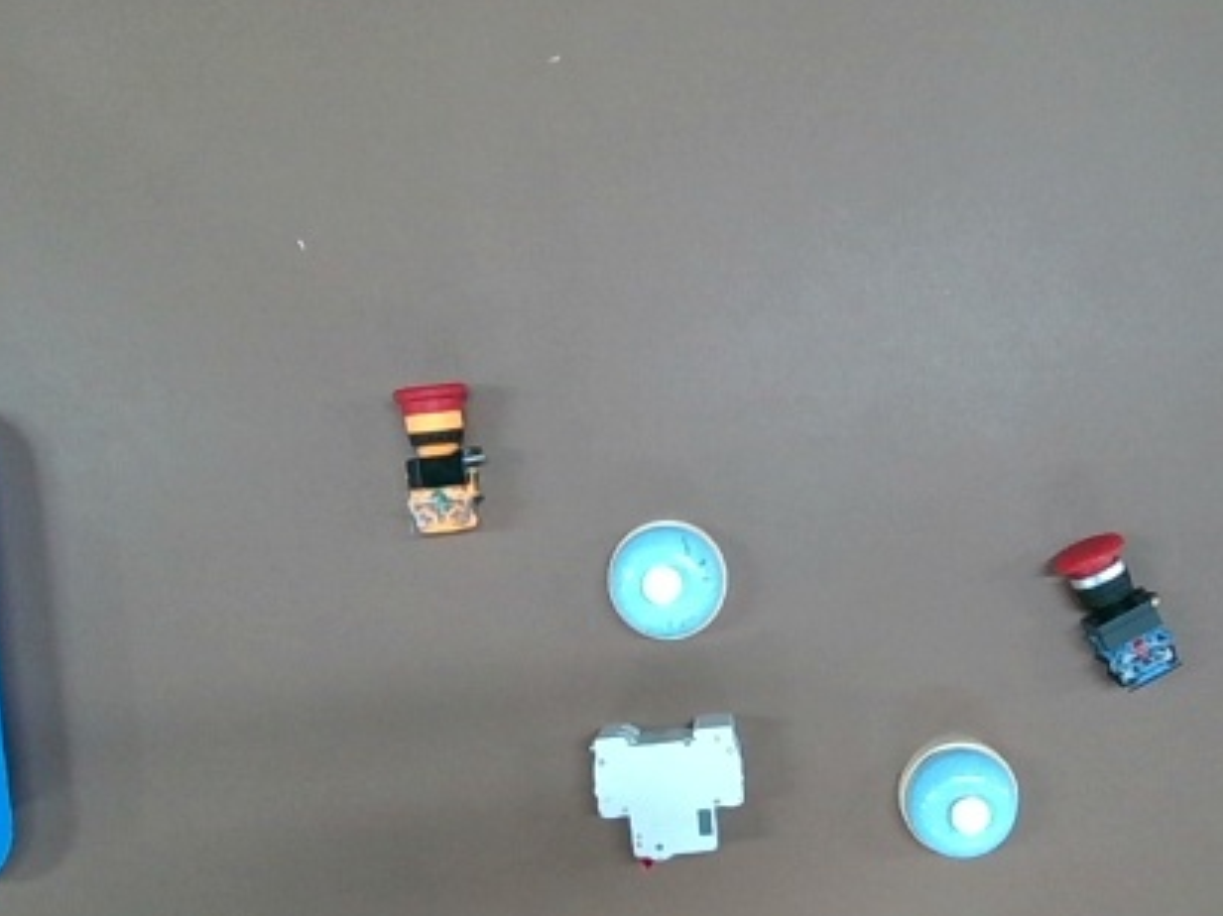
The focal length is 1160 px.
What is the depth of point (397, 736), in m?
0.64
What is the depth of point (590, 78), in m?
0.60
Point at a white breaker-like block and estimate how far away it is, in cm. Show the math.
Position in the image: (668, 780)
Endpoints: (595, 797), (743, 781)
Apparent span = √((743 - 595)² + (797 - 781)²) = 149 px
Real span ≈ 7.8 cm
Depth = focal length · real span / apparent span = 1160 · 7.8 / 149 = 60.7 cm
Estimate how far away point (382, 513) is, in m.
0.63
